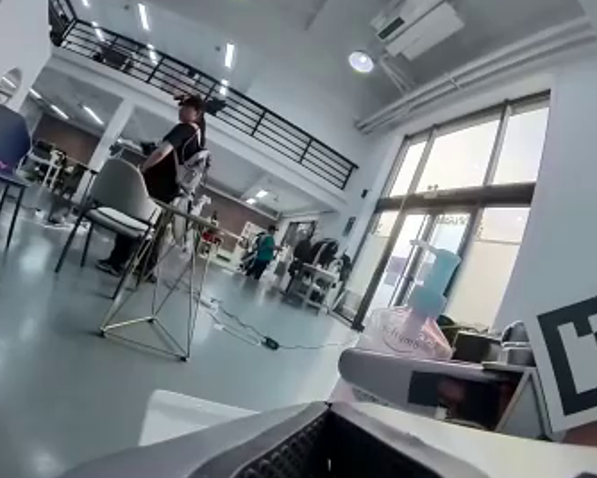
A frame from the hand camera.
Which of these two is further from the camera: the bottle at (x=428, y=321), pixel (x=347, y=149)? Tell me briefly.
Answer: Pixel (x=347, y=149) sits farther back.
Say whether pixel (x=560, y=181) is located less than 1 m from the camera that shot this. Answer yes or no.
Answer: no
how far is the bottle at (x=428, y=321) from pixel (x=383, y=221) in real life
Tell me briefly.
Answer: 5.38 m or so.
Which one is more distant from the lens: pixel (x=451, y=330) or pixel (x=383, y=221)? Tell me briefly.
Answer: Looks like pixel (x=383, y=221).
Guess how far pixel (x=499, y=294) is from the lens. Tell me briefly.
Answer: Close to 2.54 m.
